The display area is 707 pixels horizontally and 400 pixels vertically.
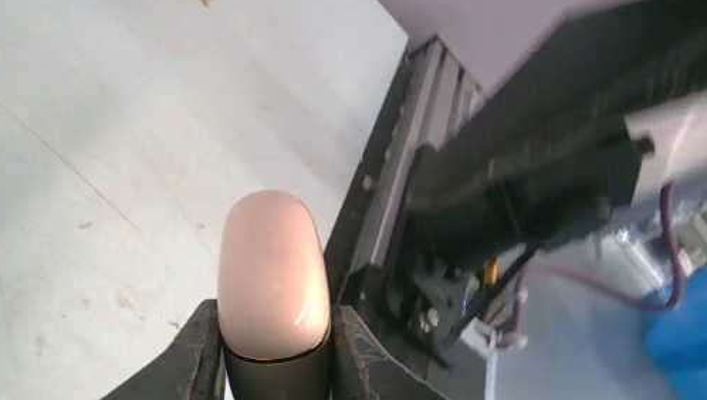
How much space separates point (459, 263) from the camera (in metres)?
0.43

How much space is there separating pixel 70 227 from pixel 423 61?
482 mm

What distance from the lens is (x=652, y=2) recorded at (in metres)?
0.15

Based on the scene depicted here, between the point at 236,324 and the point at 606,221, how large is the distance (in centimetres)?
31.3

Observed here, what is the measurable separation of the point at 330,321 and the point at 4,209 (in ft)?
0.57

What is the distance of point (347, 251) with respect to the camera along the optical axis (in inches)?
15.77

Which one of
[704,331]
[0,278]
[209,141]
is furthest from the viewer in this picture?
[704,331]

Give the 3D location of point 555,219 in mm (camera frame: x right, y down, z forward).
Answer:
(117, 12, 370)

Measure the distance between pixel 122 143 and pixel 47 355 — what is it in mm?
116

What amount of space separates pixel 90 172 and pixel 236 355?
0.19 m

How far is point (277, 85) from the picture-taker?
42.0 centimetres

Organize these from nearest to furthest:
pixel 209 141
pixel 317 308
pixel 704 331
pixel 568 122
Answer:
pixel 317 308
pixel 568 122
pixel 209 141
pixel 704 331

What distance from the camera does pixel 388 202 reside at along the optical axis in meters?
0.45

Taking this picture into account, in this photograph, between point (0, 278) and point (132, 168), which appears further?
point (132, 168)

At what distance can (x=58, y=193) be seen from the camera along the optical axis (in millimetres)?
252

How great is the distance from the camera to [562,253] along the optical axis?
25.71 inches

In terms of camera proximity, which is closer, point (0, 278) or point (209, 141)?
point (0, 278)

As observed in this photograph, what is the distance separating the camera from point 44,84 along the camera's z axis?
0.28 meters

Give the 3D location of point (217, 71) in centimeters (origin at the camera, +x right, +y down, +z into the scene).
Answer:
(-8.5, -8.0, 37.9)

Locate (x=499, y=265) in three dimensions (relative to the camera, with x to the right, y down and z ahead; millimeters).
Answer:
(117, 55, 510)

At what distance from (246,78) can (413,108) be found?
0.694 ft

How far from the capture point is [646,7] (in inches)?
5.89

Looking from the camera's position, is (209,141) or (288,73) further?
(288,73)
